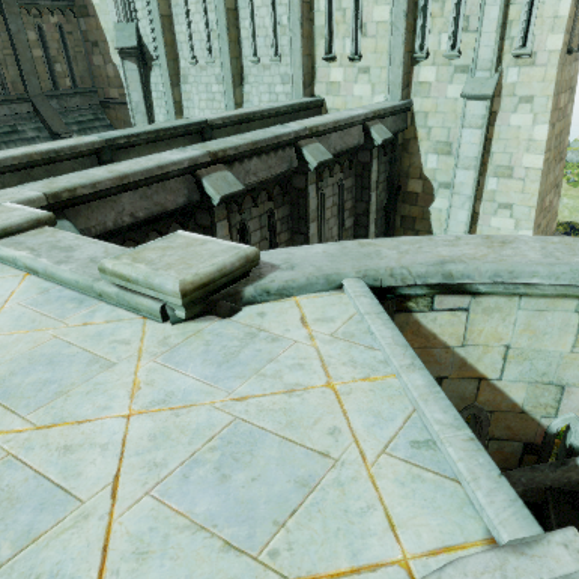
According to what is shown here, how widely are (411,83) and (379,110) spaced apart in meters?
2.41

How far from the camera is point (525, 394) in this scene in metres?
4.81

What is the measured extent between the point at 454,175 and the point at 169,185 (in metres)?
9.70

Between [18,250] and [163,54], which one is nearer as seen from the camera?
[18,250]

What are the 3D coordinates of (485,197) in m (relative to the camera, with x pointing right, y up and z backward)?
(6.08, 2.75, -15.21)

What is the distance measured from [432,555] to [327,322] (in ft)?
6.61

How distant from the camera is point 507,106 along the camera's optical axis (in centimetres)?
1417

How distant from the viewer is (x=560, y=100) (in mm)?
14323

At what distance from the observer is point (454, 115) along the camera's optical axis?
15094mm

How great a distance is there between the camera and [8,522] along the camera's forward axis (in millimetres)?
2135

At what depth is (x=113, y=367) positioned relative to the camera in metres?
3.26

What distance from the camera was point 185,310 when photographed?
145 inches

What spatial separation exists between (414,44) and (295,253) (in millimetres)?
13140

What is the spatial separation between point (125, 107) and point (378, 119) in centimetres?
1424

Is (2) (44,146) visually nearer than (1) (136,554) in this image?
No

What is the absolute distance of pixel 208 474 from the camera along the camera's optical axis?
7.67 feet

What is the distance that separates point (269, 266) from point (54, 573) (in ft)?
9.65

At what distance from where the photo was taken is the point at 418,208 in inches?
653

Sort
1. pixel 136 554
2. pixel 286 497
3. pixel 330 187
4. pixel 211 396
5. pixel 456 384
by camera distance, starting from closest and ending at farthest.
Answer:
pixel 136 554, pixel 286 497, pixel 211 396, pixel 456 384, pixel 330 187

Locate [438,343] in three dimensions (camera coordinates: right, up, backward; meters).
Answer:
(1.47, -0.55, -4.67)

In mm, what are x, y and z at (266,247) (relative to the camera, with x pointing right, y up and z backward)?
(-531, 943, -11774)

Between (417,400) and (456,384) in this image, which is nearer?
(417,400)

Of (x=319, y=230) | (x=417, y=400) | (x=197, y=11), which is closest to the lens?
(x=417, y=400)
